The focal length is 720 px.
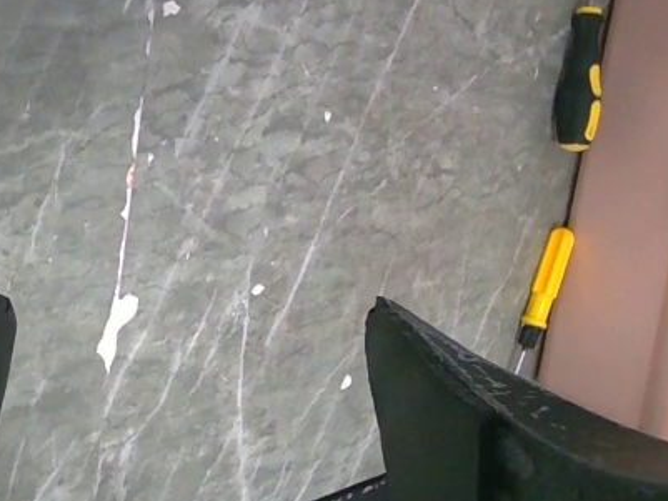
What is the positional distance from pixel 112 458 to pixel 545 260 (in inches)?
15.92

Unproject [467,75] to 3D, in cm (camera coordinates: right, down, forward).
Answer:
(8.1, -10.9, 46.3)

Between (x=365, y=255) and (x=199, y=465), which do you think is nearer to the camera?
(x=199, y=465)

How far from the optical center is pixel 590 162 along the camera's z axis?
0.607 meters

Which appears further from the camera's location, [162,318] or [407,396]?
[162,318]

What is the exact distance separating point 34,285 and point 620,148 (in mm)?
474

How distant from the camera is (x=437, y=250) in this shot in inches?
18.96

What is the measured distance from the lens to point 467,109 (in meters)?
0.472

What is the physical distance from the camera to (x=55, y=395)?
0.911ft

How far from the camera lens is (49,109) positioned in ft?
0.812

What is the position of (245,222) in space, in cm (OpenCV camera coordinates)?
(-4.2, -1.3, 34.0)

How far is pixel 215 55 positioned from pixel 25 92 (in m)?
0.090

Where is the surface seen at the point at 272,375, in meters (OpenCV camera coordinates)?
(-0.033, 0.065, 0.380)

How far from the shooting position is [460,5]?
44.0 cm

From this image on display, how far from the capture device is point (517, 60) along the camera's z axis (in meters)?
0.509

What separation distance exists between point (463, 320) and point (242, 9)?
301 mm

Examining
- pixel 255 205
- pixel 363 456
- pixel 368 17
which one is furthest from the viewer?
pixel 363 456

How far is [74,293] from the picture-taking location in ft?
0.898

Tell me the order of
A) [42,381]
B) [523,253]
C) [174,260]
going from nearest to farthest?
[42,381]
[174,260]
[523,253]

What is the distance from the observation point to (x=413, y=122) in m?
0.430

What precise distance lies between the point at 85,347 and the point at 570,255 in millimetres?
443

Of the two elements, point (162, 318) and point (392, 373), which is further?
point (162, 318)

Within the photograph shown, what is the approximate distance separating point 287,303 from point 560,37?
12.41 inches
